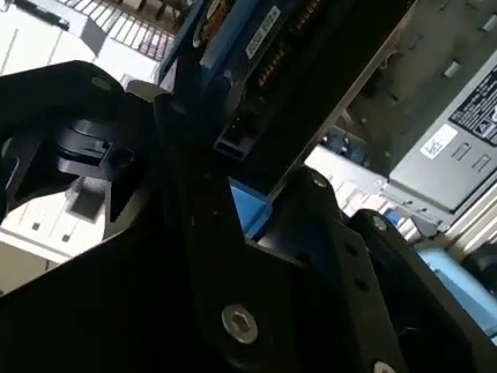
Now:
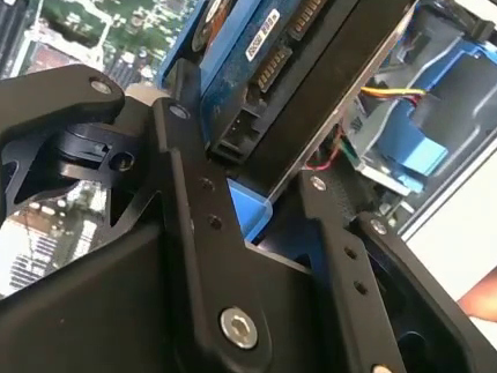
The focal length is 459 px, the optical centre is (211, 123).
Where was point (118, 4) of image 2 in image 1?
out of view
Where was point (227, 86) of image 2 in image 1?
moved
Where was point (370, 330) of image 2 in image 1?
on the gripper
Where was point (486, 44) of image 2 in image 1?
out of view
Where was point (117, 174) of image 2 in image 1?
on the gripper
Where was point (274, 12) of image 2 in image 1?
moved
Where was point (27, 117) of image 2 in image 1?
on the gripper
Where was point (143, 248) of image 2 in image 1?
on the gripper
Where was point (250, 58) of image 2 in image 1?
moved
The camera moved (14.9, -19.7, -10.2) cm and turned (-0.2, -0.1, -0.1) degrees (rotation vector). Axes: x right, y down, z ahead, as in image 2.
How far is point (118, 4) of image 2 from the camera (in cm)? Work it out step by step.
Match in image 1: out of view, so can't triangulate
Depth ≈ 41.6 cm
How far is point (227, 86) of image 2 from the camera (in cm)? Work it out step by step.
Match in image 1: it moved, so can't triangulate
Depth ≈ 12.3 cm
